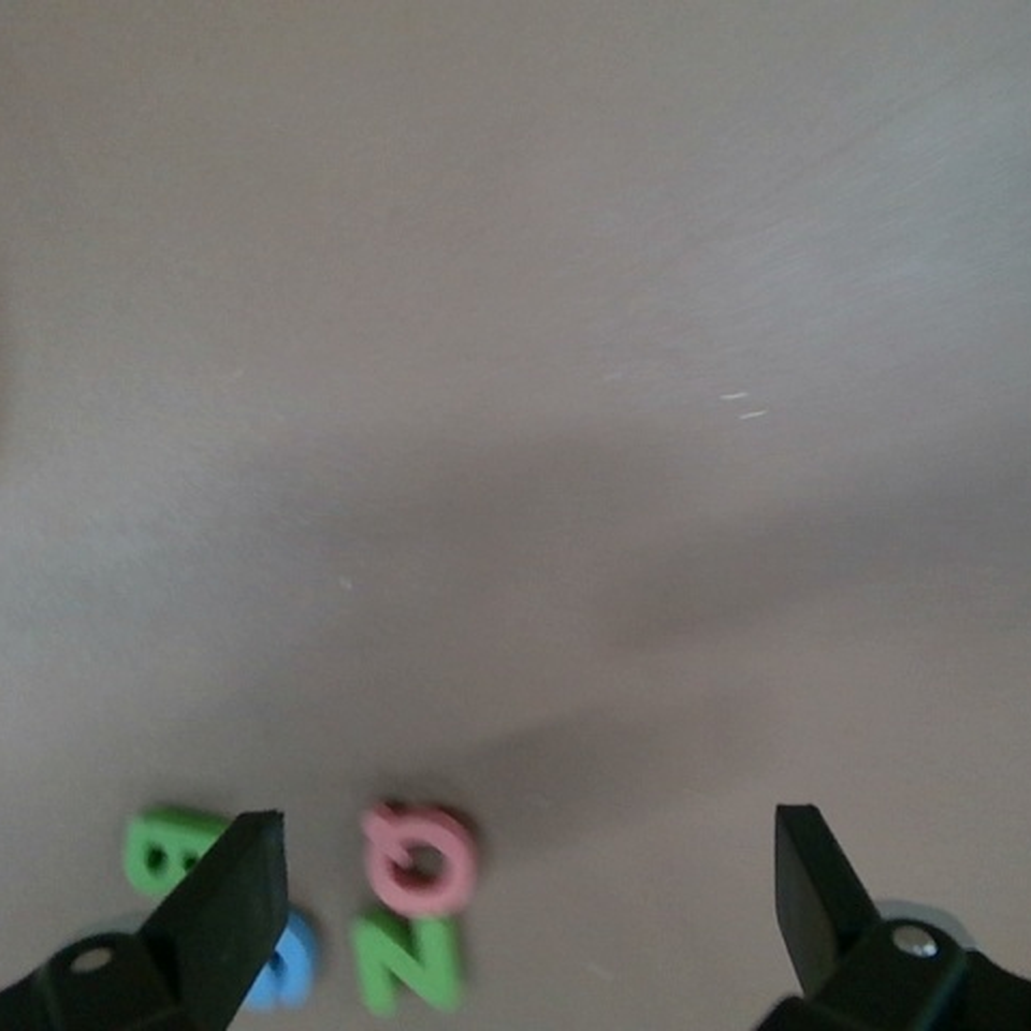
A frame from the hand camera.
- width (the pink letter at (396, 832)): 35mm
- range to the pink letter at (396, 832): 255mm
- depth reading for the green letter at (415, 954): 260mm
